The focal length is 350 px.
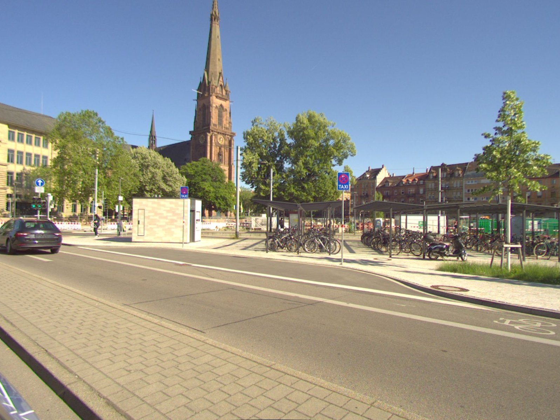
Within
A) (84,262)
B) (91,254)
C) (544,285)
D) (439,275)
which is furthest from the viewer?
(91,254)

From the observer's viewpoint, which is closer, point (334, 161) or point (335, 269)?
point (335, 269)

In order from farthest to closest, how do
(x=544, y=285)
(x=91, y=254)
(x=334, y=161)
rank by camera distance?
(x=334, y=161) → (x=91, y=254) → (x=544, y=285)

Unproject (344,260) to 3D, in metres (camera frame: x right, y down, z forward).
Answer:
(2.68, 2.04, 14.46)

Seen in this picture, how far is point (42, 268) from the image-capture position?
10545mm

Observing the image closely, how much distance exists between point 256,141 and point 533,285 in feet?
190

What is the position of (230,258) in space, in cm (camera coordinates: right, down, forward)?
(-203, 193, 1430)

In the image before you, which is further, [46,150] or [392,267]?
[46,150]

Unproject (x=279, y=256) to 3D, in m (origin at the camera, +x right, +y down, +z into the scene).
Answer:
(-0.02, 2.01, 15.44)

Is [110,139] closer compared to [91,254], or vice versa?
[91,254]

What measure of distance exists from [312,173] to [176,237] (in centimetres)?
4043

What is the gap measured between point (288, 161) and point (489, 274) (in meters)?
60.9

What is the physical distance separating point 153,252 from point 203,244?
20.1 ft

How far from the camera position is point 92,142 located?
62185 mm

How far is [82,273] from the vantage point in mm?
9763

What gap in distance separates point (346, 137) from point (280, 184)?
542 inches

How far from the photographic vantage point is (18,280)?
740 centimetres

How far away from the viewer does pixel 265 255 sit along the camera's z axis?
621 inches

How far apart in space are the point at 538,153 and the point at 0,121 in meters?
83.1

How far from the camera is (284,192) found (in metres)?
62.4

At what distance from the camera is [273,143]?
6846 centimetres

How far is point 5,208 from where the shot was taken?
66.6 meters

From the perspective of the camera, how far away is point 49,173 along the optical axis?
59766 mm
